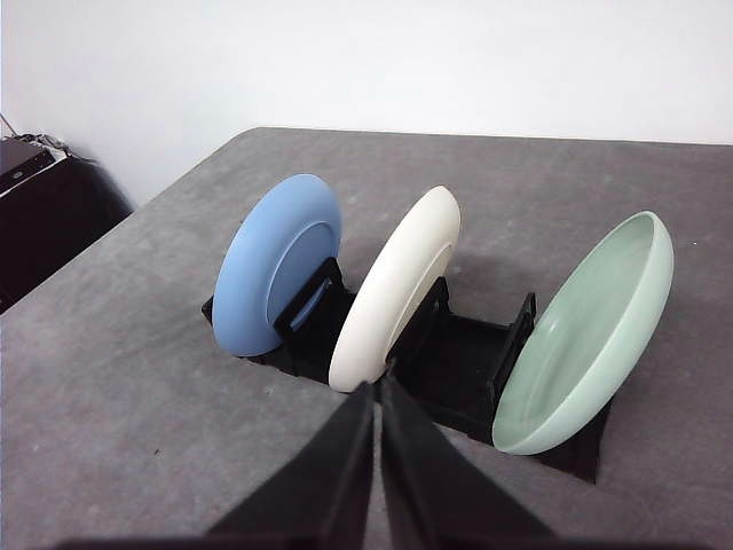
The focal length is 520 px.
Query: What's the z-distance of the spot at pixel (683, 201) from the camera?
Result: Around 22.9 in.
Query: What's the length of the vector from the spot at pixel (312, 382) to the spot at pixel (648, 366)?
Result: Around 12.5 in.
Query: Say the depth of the spot at pixel (312, 382).
Result: Around 21.2 in.
Query: Is the spot at pixel (648, 366) set back farther from the camera than the spot at pixel (640, 31)? (yes/no)
Result: No.
